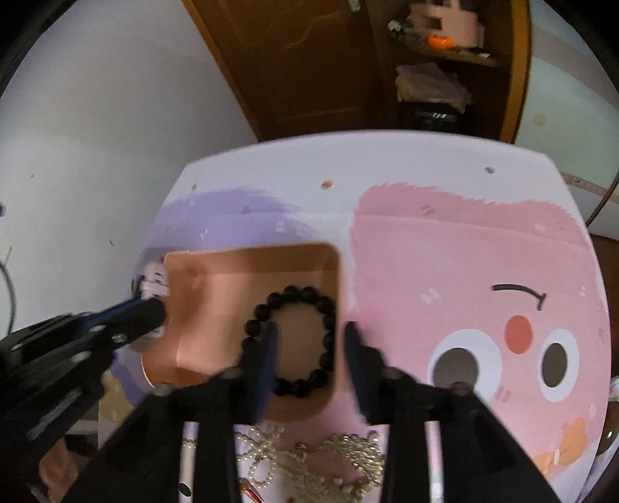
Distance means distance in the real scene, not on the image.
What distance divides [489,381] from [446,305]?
0.248 ft

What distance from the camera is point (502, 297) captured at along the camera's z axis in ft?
0.503

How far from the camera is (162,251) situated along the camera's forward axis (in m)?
0.291

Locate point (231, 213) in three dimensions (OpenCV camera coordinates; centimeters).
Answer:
(-9.9, -6.7, 28.1)

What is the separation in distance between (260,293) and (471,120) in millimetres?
1037

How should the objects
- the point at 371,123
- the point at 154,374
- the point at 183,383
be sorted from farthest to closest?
the point at 371,123
the point at 183,383
the point at 154,374

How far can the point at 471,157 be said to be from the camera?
0.227m

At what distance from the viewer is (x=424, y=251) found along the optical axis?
7.60 inches

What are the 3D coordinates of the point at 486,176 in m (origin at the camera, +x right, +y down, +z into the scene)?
(0.210, -0.108, 0.210)

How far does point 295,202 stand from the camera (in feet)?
0.850

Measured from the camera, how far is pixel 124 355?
229 millimetres

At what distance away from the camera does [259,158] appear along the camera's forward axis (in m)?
0.322

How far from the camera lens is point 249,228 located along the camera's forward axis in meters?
0.260

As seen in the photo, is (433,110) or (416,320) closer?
(416,320)

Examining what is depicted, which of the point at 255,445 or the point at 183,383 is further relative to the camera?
the point at 183,383

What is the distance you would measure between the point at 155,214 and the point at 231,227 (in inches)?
28.94

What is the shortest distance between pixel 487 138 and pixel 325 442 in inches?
37.27
